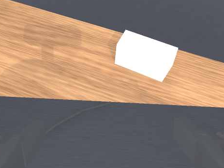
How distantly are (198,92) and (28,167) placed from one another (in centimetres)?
27.9

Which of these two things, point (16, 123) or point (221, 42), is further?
point (221, 42)

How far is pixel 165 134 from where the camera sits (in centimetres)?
22.6

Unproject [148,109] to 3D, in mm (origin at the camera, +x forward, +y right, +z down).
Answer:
(245, 57, 40)

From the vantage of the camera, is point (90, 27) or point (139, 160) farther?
point (90, 27)

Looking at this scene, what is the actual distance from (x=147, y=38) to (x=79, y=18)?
3.961ft

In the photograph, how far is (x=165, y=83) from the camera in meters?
0.271

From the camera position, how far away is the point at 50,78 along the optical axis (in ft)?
0.869

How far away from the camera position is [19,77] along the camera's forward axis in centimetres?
26.3

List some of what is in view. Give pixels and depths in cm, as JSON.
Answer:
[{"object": "block", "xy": [144, 55], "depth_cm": 23.7}]

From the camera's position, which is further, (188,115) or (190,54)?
(190,54)

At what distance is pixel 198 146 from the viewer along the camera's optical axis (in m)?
0.093

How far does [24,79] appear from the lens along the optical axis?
0.857ft

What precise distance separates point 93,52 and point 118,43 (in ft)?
0.232

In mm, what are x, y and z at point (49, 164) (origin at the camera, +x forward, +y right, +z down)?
(199, -81, 105)

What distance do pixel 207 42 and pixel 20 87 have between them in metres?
1.366

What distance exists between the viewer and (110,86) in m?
0.263

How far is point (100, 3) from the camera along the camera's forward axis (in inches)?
56.14
